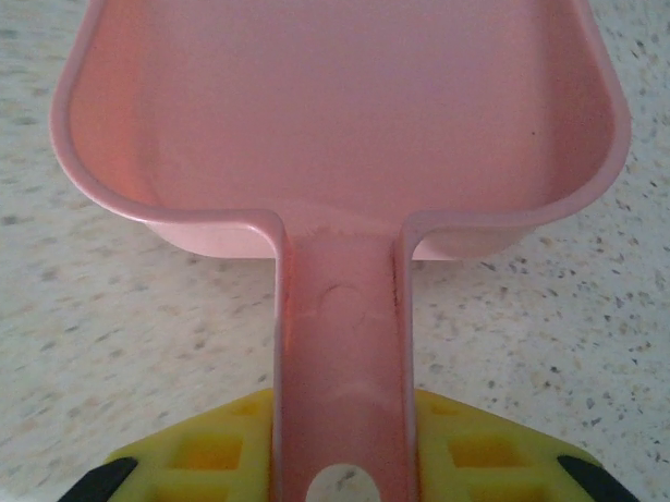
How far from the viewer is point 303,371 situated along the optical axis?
83mm

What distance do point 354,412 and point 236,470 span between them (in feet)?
0.081

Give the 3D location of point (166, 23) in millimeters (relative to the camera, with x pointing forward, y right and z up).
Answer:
(145, -58, 78)

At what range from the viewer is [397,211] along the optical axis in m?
0.123

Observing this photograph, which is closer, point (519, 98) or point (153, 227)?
point (153, 227)

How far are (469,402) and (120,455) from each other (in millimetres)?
98

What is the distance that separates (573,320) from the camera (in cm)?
13.7

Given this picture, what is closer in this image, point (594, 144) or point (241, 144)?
point (594, 144)

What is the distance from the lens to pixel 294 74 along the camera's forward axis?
141mm

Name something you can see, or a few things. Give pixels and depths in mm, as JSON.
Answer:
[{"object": "pan", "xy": [337, 110], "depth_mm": 135}]

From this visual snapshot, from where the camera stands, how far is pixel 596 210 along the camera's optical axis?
148 mm

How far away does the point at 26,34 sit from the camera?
0.159 metres

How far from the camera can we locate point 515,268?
0.141m

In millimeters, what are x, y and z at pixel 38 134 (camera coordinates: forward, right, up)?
(148, -103, 41)

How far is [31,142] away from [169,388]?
0.324 ft

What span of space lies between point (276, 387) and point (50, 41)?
160mm

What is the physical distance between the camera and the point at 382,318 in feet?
0.284
